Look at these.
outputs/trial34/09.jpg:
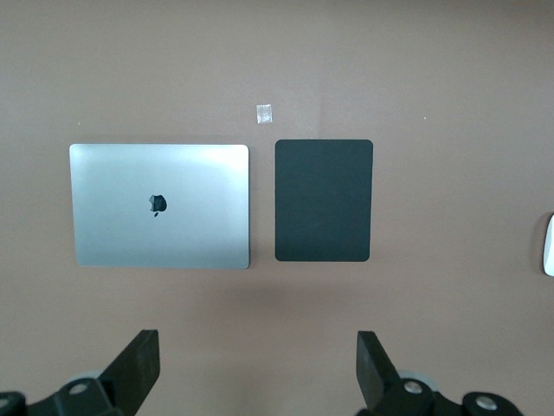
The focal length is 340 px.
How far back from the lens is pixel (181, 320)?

60.3 cm.

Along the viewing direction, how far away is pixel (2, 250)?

59.6 cm.

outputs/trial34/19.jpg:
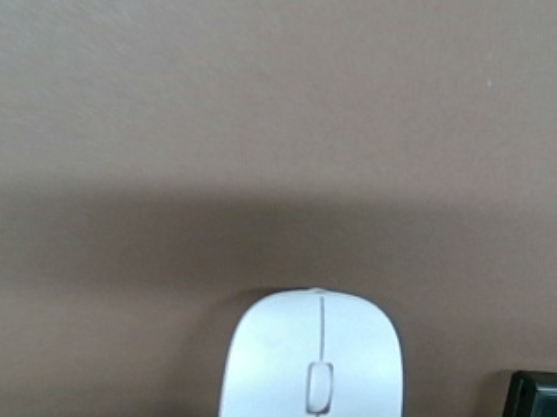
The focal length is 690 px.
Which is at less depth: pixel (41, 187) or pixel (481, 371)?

Pixel (41, 187).

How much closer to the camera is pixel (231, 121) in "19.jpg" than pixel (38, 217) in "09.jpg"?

37.8 cm.

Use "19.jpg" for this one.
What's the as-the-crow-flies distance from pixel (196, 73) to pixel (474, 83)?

8.9 cm.

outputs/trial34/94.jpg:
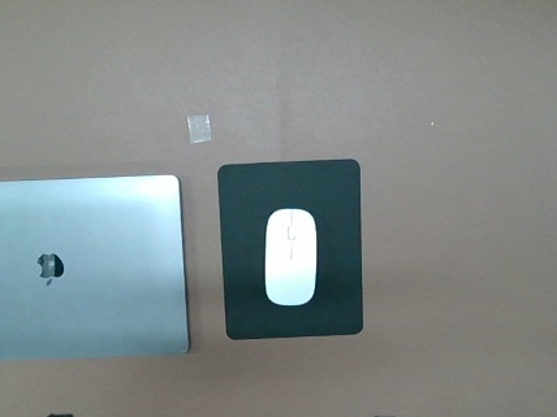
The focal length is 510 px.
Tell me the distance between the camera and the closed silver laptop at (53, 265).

57.2 cm.

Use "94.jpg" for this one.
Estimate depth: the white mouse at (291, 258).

59.0 cm.

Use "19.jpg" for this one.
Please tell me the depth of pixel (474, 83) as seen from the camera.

22.0 cm.

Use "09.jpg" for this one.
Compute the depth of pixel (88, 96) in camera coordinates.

55.8 cm.

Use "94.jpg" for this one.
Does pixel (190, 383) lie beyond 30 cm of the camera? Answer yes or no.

Yes.

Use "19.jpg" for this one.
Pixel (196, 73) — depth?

20.4 cm.

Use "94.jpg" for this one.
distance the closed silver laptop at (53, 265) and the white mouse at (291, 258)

27.6 cm.

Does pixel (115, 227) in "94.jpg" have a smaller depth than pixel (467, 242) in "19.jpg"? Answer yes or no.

No.

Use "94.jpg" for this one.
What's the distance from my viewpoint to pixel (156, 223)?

57.3 cm.

